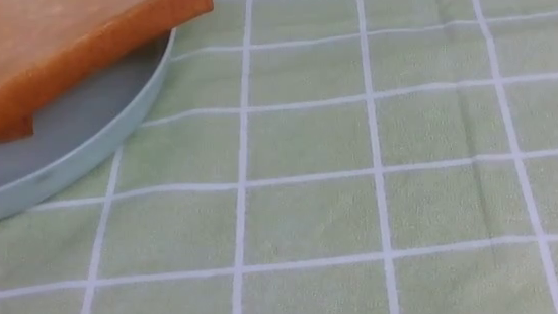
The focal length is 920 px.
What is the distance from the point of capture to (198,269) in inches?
11.61

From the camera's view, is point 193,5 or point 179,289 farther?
point 193,5

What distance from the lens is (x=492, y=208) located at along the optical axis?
295 mm

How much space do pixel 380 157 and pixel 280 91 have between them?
0.06 m

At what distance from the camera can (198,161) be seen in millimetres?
334

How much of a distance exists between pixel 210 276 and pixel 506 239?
0.309 feet

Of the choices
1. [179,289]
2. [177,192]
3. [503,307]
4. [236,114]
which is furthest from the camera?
[236,114]

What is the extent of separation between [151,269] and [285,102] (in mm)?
90

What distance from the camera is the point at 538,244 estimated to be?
11.06 inches

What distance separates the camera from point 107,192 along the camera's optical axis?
33.0cm

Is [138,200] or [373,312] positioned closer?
[373,312]

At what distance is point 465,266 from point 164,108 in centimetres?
14.0

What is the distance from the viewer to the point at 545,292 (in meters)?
0.27

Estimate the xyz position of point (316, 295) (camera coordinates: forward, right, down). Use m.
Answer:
(0.280, 0.012, 0.042)

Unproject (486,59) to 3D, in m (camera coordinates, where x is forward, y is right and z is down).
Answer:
(0.351, 0.079, -0.037)

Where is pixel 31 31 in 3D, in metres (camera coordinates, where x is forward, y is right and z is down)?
(0.342, -0.091, -0.046)

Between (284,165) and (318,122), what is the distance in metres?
0.03

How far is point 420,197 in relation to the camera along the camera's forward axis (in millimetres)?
303

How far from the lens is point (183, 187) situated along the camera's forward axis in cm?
32.5

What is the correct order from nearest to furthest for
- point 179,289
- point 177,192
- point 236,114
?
point 179,289, point 177,192, point 236,114

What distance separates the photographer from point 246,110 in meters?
0.35

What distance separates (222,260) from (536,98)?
0.421 feet

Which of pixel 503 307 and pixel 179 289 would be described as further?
pixel 179 289
